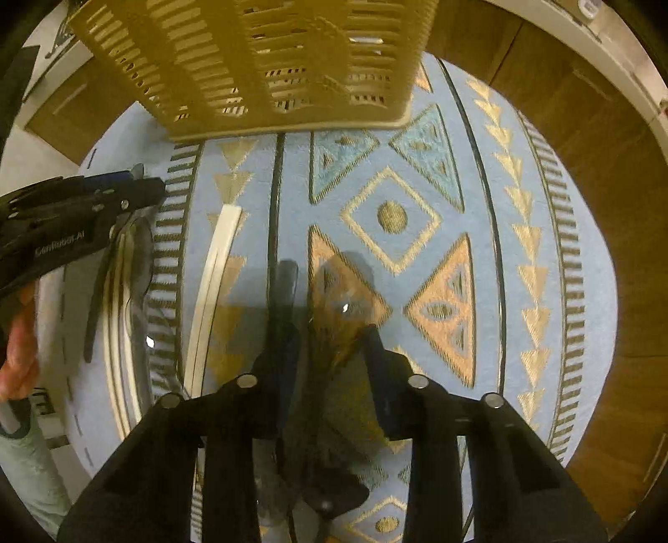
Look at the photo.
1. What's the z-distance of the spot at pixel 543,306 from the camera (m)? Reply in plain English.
Looks like 0.130 m.
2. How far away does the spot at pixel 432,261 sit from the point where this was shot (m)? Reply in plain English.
That's 0.137 m.
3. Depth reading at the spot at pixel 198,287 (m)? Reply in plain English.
Depth: 0.141 m.
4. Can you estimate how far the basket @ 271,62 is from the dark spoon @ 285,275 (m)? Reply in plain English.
It comes to 0.118 m.
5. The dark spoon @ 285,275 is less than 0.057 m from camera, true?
no
